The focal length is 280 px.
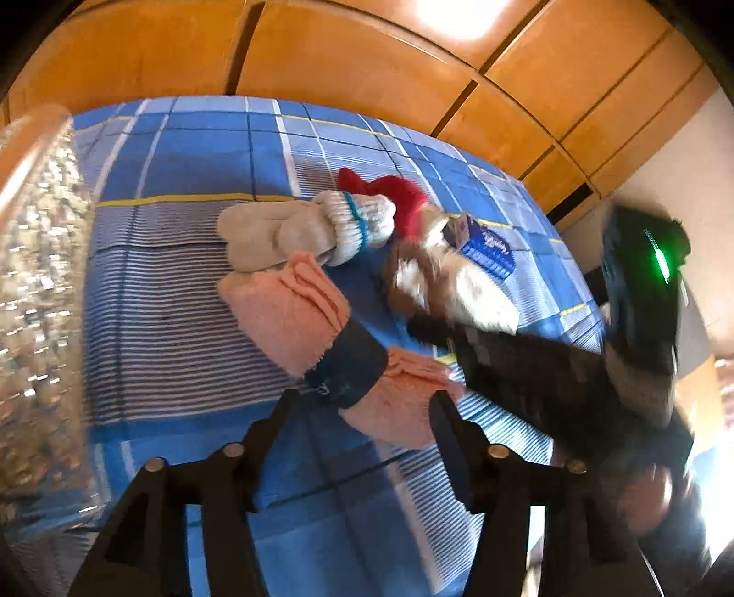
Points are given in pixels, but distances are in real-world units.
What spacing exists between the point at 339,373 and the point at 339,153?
257 millimetres

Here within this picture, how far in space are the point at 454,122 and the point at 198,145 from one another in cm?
47.9

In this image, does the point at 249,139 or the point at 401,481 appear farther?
the point at 249,139

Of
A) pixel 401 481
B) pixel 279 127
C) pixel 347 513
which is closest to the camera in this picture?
pixel 347 513

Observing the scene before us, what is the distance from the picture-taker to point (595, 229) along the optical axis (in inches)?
39.21

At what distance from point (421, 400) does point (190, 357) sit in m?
0.118

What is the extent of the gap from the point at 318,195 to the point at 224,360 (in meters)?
0.117

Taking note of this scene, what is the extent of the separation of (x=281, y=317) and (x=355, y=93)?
0.419 metres

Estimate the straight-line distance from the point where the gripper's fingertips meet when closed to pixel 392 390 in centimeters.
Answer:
1.4

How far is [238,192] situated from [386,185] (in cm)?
11.7

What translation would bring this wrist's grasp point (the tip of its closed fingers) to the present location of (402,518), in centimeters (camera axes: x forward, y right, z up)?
(0.1, 2.2, -7.8)

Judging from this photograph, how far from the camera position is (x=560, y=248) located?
504 mm

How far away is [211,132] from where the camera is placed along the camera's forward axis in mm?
203

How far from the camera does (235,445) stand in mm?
78

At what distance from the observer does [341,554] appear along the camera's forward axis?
10.8 cm

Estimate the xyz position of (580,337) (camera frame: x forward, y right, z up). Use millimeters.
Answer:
(353, 343, -26)

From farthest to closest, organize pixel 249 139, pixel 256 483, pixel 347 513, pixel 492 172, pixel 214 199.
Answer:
1. pixel 492 172
2. pixel 249 139
3. pixel 214 199
4. pixel 347 513
5. pixel 256 483

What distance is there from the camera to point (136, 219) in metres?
0.136

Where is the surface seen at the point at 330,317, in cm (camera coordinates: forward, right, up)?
(12.1, -1.5, 0.2)

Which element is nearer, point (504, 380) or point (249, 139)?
point (504, 380)

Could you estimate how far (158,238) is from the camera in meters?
0.142

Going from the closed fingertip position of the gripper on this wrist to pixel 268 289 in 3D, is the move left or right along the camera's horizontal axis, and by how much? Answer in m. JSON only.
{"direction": "left", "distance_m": 0.042}

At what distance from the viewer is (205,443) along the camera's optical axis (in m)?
0.109

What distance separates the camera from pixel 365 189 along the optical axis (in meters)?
0.212

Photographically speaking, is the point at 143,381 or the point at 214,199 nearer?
the point at 143,381

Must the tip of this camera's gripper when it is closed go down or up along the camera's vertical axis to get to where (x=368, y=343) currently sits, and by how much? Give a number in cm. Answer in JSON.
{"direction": "up", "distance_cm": 2.5}

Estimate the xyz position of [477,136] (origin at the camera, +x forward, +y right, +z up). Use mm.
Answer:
(486, 246, 403)
